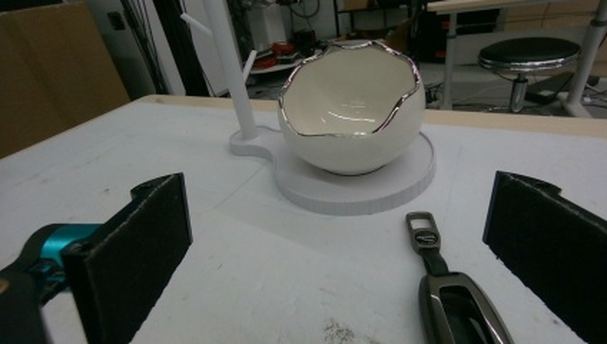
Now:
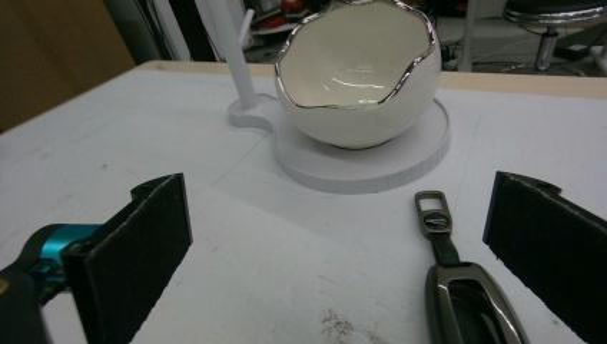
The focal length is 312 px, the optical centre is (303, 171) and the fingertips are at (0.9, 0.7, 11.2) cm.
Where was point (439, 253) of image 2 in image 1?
[430, 265]
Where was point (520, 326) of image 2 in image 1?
[505, 328]
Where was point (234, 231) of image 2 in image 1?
[237, 249]
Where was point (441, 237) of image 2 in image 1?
[431, 251]
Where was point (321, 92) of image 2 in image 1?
[318, 124]
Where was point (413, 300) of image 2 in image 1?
[408, 308]
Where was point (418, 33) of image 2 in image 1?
[405, 74]
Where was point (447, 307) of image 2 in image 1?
[439, 312]
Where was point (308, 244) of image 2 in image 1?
[309, 260]
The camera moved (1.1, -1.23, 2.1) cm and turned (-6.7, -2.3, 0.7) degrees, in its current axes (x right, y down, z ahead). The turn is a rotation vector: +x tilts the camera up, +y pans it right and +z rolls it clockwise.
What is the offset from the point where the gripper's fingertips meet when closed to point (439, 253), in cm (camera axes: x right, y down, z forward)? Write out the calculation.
Same point in image 1: (430, 265)
Lens distortion: small
Without the rotation = (430, 265) rotated by (6.7, 2.3, -0.7) degrees = (442, 226)
Parallax in y = 226 − 253 = -27 px
Pixels from centre = 226 − 171 = 55 px
Depth = (focal length × move down − pixels from centre × move ahead) / parallax = (312 × (-1.23) − 55 × 2.1) / (-27) = (-383.76 − 115.5) / (-27) = -499.26 / (-27) = 18.5 cm
Right of the camera = (x − centre x) × depth / focal length = (439 − 303) × 18.5 / 312 = 8.1 cm
Down from the camera = (y − centre y) × depth / focal length = (253 − 171) × 18.5 / 312 = 4.9 cm
Offset = (right, down, depth) − fingertips = (8.1, 4.9, 18.5) − (0.9, 0.7, 11.2) = (7.2, 4.2, 7.3) cm
Between the fingers? no
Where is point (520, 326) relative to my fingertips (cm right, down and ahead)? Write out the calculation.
Same point in image 1: (505, 328)
Lens distortion: small
Without the rotation = (505, 328) rotated by (6.7, 2.3, -0.7) degrees = (514, 286)
Parallax in y = 286 − 326 = -40 px
Pixels from centre = 286 − 171 = 115 px
Depth = (focal length × move down − pixels from centre × move ahead) / parallax = (312 × (-1.23) − 115 × 2.1) / (-40) = (-383.76 − 241.5) / (-40) = -625.26 / (-40) = 15.6 cm
Right of the camera ≈ 11.0 cm
Down from the camera ≈ 7.8 cm
Offset = (right, down, depth) − fingertips = (11.0, 7.8, 15.6) − (0.9, 0.7, 11.2) = (10.1, 7.1, 4.4) cm
Between the fingers? no
